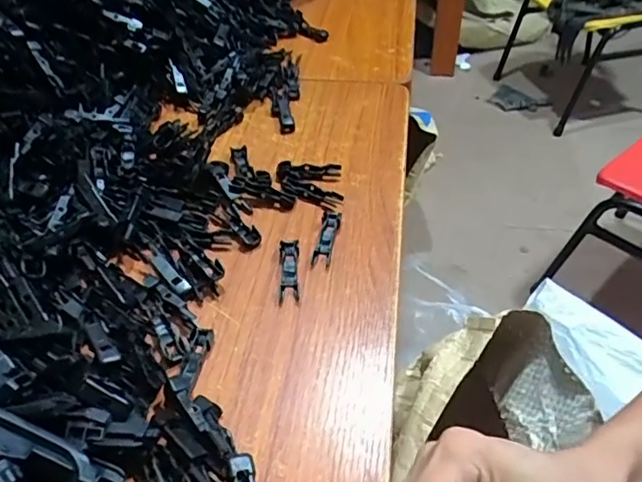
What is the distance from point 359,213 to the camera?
0.434 metres

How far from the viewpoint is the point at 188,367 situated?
1.092 ft

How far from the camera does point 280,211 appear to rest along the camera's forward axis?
43.8cm

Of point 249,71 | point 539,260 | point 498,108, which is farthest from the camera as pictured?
point 498,108

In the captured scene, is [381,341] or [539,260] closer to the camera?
[381,341]

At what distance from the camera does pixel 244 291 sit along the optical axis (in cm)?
37.9

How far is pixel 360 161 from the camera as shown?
19.07 inches

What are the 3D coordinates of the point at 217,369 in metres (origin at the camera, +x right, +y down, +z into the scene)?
(-0.063, 0.078, 0.332)

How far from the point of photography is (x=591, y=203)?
70.97 inches

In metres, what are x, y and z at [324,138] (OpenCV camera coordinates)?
(0.003, -0.097, 0.511)

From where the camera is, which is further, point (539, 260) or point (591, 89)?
point (591, 89)

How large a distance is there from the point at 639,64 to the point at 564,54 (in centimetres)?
24.9

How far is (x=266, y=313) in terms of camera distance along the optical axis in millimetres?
363

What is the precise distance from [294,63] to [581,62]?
5.973ft

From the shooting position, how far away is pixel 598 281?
44.56 inches

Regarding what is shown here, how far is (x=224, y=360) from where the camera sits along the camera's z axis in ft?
1.104

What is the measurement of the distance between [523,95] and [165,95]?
1574mm

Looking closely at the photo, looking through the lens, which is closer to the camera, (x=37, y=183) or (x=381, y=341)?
(x=381, y=341)

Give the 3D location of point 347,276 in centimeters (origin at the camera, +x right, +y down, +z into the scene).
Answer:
(1.9, 2.5, 38.4)

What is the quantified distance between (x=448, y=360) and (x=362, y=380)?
69mm

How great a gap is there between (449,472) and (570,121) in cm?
182.5

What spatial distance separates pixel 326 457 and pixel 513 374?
0.517 ft

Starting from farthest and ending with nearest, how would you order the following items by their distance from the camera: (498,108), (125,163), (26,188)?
(498,108)
(125,163)
(26,188)
